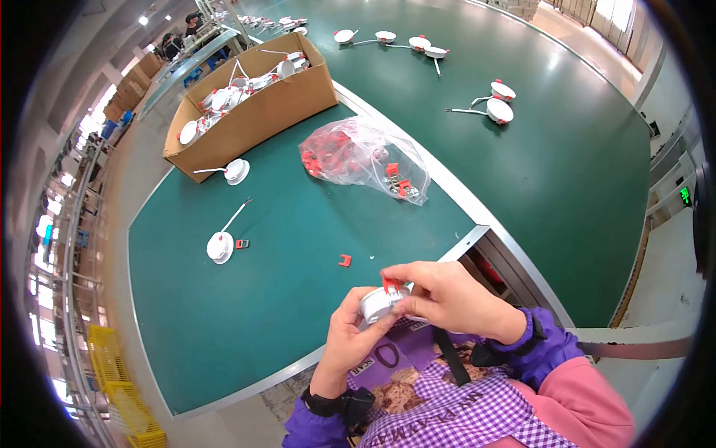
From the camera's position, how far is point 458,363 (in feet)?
0.951

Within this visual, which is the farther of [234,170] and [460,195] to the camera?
[234,170]

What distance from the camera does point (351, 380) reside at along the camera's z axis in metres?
0.368

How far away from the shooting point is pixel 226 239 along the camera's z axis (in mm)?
424

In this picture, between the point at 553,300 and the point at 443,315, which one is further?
the point at 553,300

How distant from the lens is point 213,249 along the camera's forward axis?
0.417 meters

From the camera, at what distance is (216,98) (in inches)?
21.39

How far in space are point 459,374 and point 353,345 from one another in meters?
0.184

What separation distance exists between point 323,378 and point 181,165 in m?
0.562

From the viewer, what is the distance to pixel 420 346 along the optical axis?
14.07 inches

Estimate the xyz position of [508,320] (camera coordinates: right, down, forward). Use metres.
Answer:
(0.160, 0.110, 0.198)

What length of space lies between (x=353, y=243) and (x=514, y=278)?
1.103ft

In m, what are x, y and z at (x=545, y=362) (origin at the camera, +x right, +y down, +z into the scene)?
(0.247, 0.192, 0.188)

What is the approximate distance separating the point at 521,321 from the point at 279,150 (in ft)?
1.894

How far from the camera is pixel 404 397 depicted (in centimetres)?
27.5

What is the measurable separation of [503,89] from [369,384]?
2.477 ft

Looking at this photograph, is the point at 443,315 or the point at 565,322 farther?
the point at 565,322

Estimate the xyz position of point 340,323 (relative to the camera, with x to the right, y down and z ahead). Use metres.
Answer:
(-0.026, 0.121, 0.250)

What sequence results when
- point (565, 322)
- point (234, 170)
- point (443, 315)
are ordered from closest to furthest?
1. point (443, 315)
2. point (565, 322)
3. point (234, 170)

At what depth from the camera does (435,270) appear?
21.4 cm

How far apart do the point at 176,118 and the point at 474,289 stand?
0.820 m

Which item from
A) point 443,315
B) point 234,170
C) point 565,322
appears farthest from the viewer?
point 234,170

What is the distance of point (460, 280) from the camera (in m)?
0.202
